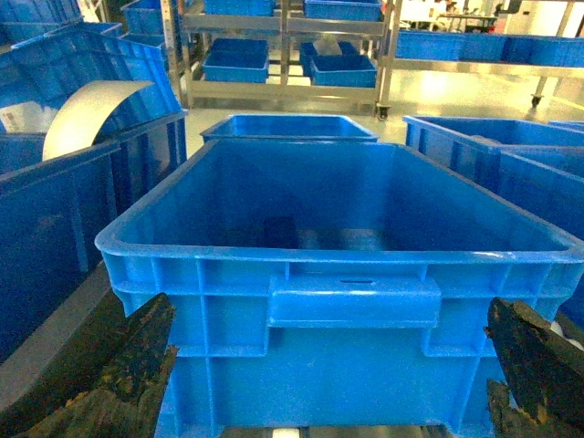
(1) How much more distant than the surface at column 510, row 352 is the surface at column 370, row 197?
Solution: 536mm
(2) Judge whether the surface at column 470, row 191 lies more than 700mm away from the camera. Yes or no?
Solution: no
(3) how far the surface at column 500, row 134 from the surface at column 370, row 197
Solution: 648mm
